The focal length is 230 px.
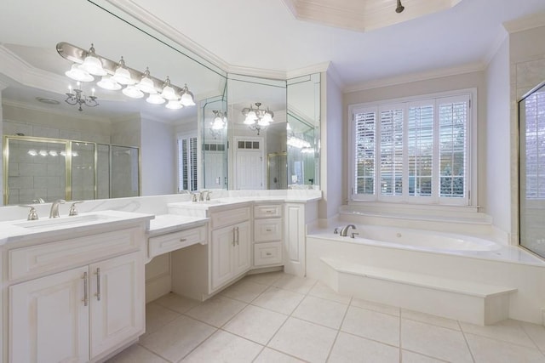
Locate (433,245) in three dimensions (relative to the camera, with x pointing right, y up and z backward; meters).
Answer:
(1.89, -0.75, -2.76)

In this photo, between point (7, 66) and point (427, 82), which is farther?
point (427, 82)

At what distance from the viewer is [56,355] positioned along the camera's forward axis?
45.9 inches

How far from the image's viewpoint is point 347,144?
12.0 feet

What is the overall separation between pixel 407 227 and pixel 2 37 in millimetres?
3994

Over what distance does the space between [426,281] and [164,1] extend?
3.15 metres

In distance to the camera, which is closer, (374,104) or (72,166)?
(72,166)

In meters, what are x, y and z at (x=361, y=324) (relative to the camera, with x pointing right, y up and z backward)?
(0.69, -1.11, -1.81)

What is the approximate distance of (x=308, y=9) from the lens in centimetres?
209

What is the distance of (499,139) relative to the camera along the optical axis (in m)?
2.47

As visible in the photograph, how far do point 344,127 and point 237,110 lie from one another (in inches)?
67.5

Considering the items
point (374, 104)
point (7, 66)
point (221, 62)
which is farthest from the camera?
point (374, 104)

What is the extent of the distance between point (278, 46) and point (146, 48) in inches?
51.6

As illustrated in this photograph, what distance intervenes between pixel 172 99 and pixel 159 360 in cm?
212

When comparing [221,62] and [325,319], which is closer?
[325,319]

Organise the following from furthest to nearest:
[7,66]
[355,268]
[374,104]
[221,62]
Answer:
[374,104] > [221,62] > [355,268] > [7,66]

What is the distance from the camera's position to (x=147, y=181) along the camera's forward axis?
211 centimetres

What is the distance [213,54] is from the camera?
8.73ft

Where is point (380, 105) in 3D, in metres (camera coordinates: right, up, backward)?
(1.60, 1.12, -3.46)

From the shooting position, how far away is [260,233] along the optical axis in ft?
8.88

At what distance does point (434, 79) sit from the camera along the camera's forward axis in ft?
10.3

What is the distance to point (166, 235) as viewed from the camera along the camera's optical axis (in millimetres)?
1731

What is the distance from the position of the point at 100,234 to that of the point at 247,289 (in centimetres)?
152
